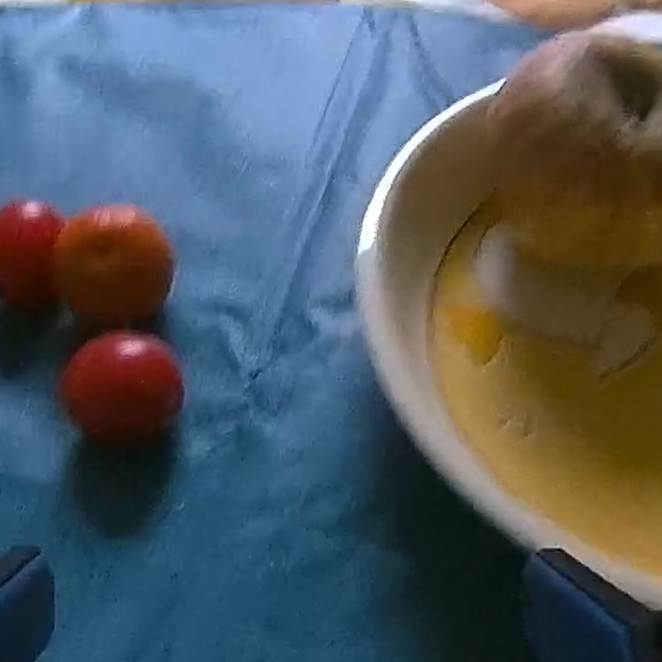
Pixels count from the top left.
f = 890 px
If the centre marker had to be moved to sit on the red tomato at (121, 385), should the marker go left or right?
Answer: Left
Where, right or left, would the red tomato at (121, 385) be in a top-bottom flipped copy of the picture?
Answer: Left
